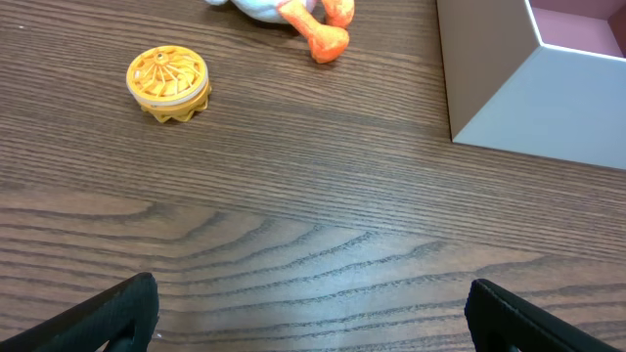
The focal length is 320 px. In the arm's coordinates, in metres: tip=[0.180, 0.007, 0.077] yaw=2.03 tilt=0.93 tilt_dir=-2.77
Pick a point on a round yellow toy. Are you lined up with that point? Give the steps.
Round yellow toy: pixel (168, 83)
Spot straight below the gripper: (292, 310)
Gap right in the image ≈ -0.086 m
Gap up in the image ≈ 0.130 m
Image right, in the arm's axes = (cos(yaw), sin(yaw)) = (cos(2.03), sin(2.03)) = (-0.443, 0.896)
Image up, in the arm's axes = (-sin(yaw), cos(yaw)) = (-0.896, -0.443)
Move = gap right · image right + gap up · image up = -0.086 · (-0.443, 0.896) + 0.130 · (-0.896, -0.443) = (-0.078, -0.135) m
Goal = tip + move = (0.180, 0.007) + (-0.078, -0.135) = (0.102, -0.128) m
Length of the move = √((-0.078)² + (-0.135)²) = 0.156 m
Lined up (within 0.02 m)? 0.156 ≥ 0.02, so no
